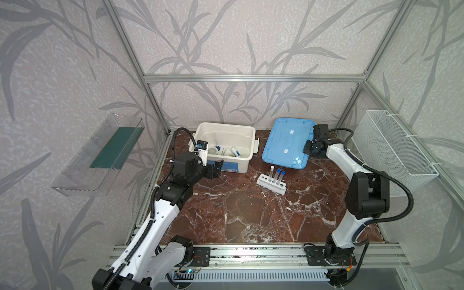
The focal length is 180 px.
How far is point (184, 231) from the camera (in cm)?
83.2
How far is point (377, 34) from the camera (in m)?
0.828
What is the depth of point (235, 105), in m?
1.146
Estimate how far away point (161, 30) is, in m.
0.808
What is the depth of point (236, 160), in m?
0.879
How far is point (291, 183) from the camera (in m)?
0.987
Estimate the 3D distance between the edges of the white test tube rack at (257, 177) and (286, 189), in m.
0.165
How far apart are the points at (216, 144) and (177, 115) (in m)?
0.352
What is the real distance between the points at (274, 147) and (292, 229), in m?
0.444
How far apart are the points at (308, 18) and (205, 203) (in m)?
0.994
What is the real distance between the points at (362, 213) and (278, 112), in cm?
80.8
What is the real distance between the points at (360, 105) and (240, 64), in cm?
73.7
